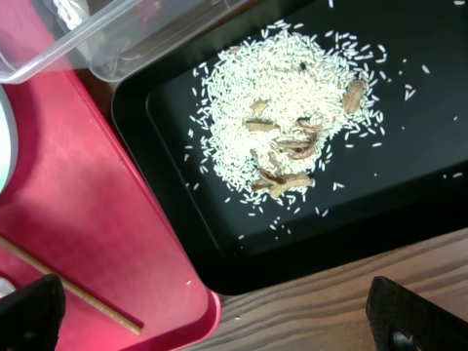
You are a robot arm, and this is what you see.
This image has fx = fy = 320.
**Is the gripper going to be short of the black tray located at (397,208) even after moving 11 in in the direction it points? Reply YES or NO.**
NO

**Is the black tray located at (397,208) leftward or rightward of the gripper?**
right

